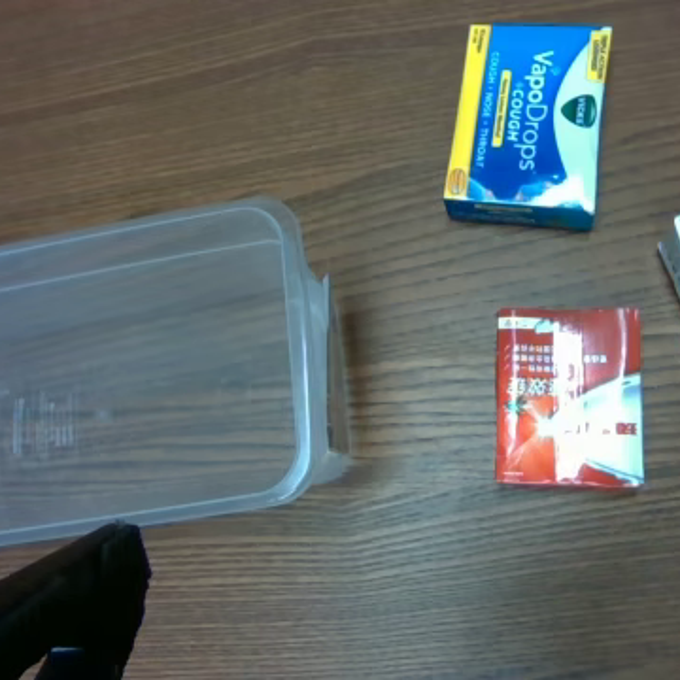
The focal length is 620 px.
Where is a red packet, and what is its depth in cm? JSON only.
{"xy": [569, 350], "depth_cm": 30.3}
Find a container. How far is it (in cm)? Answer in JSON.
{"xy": [85, 378], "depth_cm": 37.2}
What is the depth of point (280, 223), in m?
0.265
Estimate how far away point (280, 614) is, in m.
0.324
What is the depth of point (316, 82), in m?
0.396
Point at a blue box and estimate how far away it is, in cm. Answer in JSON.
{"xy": [522, 172], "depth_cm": 32.9}
